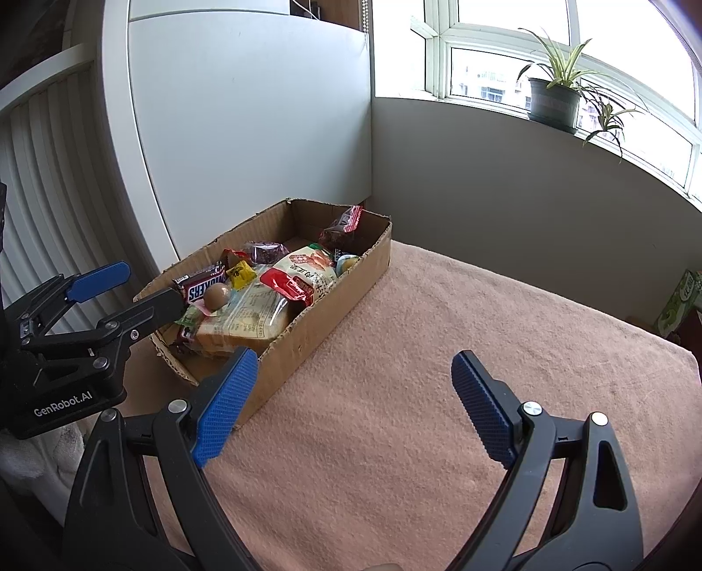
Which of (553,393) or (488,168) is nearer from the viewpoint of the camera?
(553,393)

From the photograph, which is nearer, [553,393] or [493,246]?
[553,393]

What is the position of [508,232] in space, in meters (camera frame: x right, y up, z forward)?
(0.428, 0.124, 0.644)

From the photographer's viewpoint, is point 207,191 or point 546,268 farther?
point 546,268

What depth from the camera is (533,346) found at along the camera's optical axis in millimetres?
223

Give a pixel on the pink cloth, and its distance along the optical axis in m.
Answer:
(395, 417), 0.186 m

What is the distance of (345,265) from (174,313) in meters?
0.182

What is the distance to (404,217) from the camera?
80.5 cm

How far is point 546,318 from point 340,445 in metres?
0.254

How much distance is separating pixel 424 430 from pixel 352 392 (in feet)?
0.217

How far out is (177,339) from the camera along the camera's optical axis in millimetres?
210

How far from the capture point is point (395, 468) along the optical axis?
0.152 m

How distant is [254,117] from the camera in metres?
0.373

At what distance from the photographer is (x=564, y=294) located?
62.7cm

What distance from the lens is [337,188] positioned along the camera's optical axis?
2.161ft

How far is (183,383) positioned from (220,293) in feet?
0.311

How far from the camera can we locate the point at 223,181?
37.5 cm

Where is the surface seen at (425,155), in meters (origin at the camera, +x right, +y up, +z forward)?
(0.200, 0.330, 0.663)
